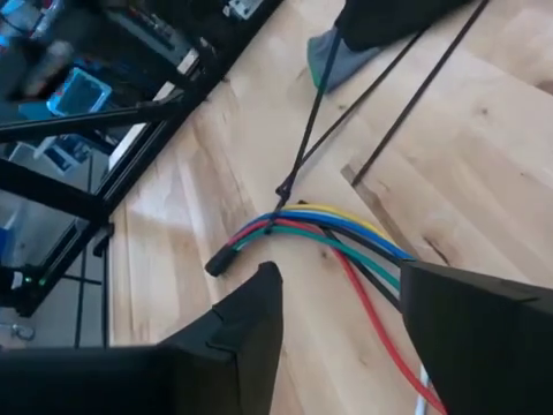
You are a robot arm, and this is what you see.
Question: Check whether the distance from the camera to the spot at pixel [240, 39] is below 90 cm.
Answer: yes

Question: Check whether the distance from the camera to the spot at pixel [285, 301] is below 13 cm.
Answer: no

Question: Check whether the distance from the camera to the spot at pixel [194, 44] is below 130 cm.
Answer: yes

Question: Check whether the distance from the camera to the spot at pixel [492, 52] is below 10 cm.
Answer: no

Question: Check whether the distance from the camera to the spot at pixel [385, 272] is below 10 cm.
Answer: no

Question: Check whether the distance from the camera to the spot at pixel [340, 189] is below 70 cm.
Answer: yes

